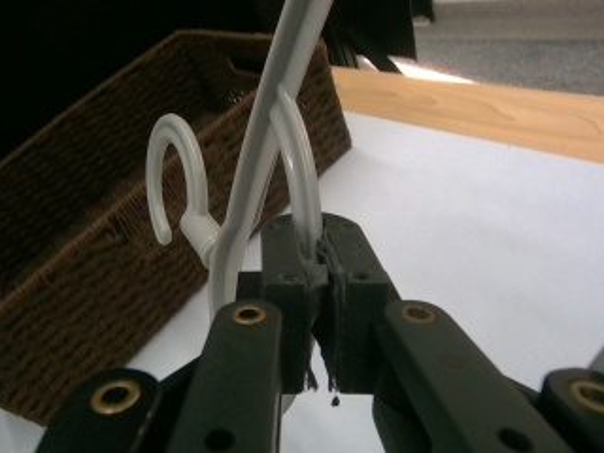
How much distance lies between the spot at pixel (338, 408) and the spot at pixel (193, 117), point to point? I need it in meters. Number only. 0.446
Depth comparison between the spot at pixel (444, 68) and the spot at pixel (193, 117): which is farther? spot at pixel (444, 68)
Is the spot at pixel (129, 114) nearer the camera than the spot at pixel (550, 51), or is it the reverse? spot at pixel (129, 114)
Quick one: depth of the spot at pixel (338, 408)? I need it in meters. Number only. 0.266
